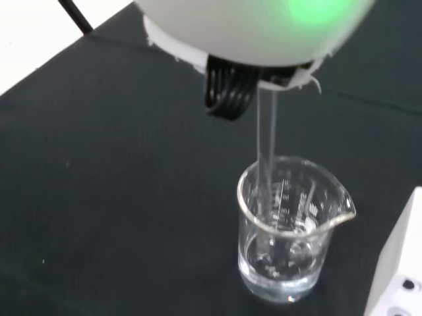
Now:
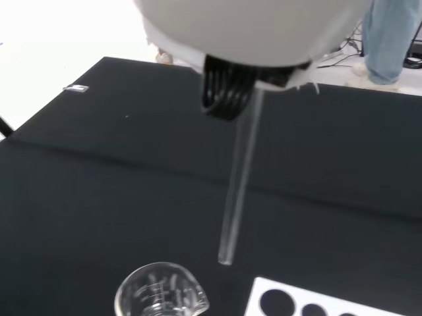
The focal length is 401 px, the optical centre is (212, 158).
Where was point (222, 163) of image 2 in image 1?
[332, 73]
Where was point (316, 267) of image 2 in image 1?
out of view
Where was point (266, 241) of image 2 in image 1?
[393, 161]
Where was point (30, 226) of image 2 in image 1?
[115, 120]
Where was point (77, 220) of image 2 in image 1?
[166, 119]
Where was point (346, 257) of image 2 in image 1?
out of view
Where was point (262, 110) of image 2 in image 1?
[379, 19]
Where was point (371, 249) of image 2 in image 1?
out of view
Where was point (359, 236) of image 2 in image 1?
out of view
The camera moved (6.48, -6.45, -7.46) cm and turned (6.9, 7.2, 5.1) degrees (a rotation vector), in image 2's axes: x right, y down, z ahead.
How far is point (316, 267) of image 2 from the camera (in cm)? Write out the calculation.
Match in image 1: out of view, so can't triangulate
Depth by eye: about 47.5 cm
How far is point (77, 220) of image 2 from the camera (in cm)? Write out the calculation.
Match in image 1: (166, 119)
Lens distortion: small
Without the rotation = (166, 119) rotated by (-6.9, -7.2, -5.1) degrees = (113, 174)
Parallax in y = 174 - 220 = -46 px
Pixels from centre = 174 - 158 = 16 px
Depth = (focal length * move down - pixels from centre * move ahead) / parallax = (401 * (-6.45) - 16 * (-7.46)) / (-46) = (-2586.45 - (-119.36)) / (-46) = -2467.09 / (-46) = 53.6 cm
